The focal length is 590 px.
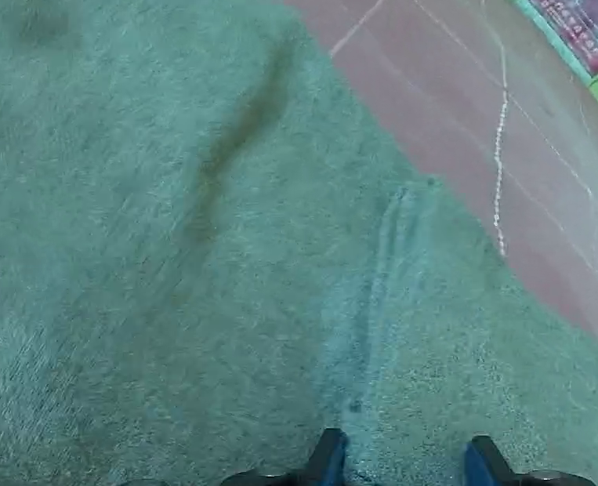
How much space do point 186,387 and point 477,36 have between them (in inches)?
21.52

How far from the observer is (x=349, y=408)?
0.469 ft

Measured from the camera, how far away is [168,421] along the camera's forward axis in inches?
4.44

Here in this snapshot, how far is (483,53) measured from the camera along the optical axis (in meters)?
0.53

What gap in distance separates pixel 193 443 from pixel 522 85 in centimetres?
56.9

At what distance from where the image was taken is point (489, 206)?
32.1 centimetres

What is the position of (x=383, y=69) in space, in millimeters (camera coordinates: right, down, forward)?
(45, -99, 324)

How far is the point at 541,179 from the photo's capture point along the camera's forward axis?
424mm

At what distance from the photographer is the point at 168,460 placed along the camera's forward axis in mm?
109

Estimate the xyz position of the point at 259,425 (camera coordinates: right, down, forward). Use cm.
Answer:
(-1.0, 4.0, 12.6)

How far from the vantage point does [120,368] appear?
0.11 metres

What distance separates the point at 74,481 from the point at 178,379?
0.03m

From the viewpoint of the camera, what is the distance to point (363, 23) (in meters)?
0.35

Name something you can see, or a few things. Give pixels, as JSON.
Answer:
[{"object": "pants", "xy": [41, 204]}, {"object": "bedspread", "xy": [449, 26]}]
